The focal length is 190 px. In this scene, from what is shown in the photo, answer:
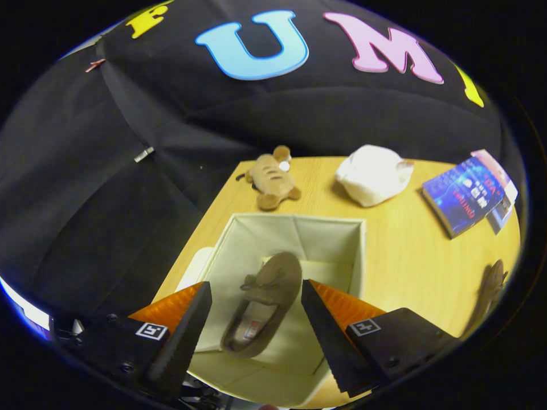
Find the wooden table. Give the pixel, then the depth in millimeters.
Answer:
(400, 262), 288 millimeters

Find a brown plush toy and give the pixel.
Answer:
(272, 179)

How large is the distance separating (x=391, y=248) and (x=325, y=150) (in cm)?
45.2

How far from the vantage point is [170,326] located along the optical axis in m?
0.069

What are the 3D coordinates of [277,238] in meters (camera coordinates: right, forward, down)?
(0.008, 0.303, 0.063)

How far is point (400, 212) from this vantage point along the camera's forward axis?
1.193 ft

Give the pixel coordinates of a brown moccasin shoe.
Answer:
(266, 302)

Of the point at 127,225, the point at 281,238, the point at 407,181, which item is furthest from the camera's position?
the point at 127,225

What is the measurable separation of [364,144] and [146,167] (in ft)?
2.933

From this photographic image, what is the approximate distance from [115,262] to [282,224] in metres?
0.765

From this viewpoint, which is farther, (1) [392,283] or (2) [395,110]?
(2) [395,110]

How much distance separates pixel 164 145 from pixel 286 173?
0.611 meters

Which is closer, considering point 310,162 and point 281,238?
point 281,238

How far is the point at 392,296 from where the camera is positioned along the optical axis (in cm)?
24.9

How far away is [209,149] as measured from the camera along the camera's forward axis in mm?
752

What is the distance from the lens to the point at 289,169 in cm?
59.8

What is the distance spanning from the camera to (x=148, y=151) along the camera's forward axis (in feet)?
2.256

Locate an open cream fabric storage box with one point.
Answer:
(338,239)

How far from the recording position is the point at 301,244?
0.302m

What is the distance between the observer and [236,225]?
0.277 metres

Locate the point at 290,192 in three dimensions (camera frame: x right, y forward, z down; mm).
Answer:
(43, 472, -36)

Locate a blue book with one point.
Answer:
[466, 196]

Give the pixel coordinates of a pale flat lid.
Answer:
(194, 267)
